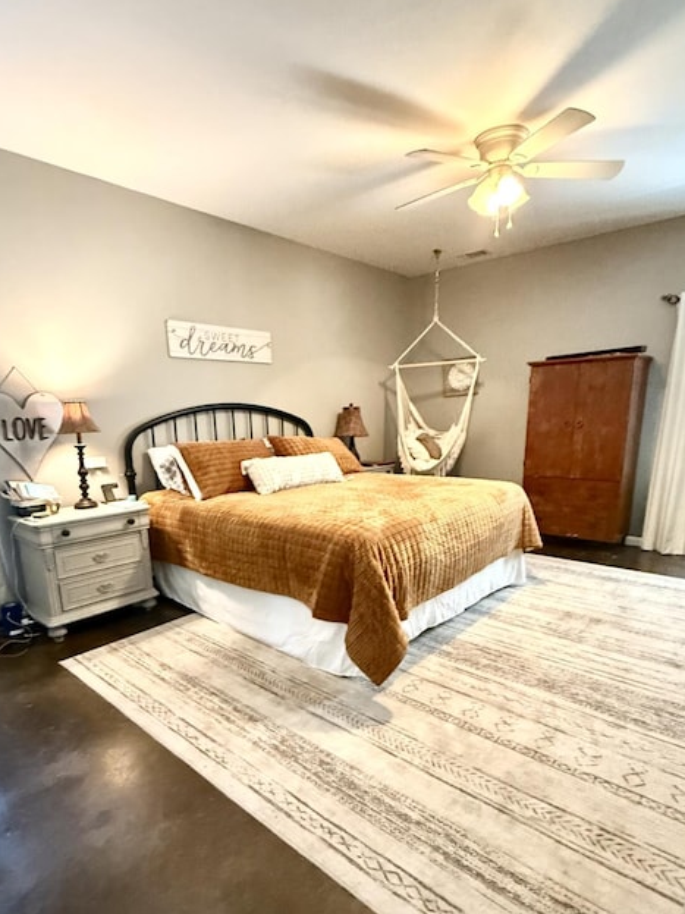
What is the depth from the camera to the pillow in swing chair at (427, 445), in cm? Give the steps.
Opposite edges: (419, 432), (441, 458)
True size across the view ≈ 32.1 cm
Size in the image = √((441 - 419)² + (458 - 432)²) = 34 px
Focal length ≈ 510 px
Depth = focal length · true size / size in the image = 510 · 32.1 / 34 = 481.5 cm
